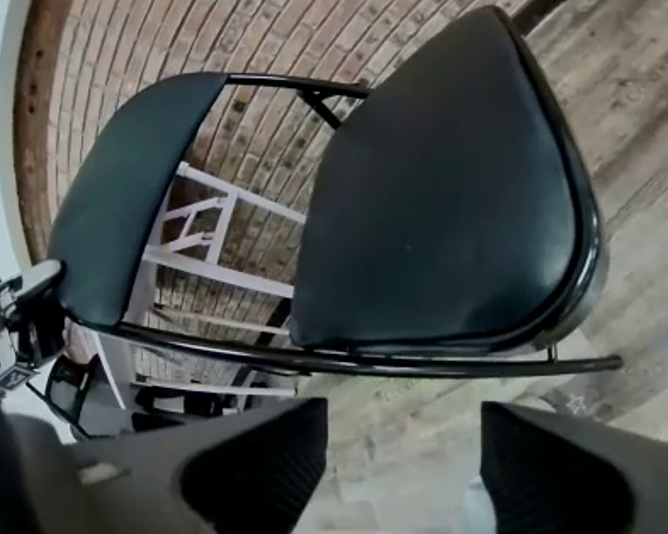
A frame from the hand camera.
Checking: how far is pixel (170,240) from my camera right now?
103.8 centimeters
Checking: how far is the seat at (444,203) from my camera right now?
16.6 centimeters
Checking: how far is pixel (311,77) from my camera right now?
70.3 centimeters
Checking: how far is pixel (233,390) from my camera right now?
106.5 centimeters
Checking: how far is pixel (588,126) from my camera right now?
35.2 centimeters
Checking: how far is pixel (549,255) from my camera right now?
9.3 centimeters
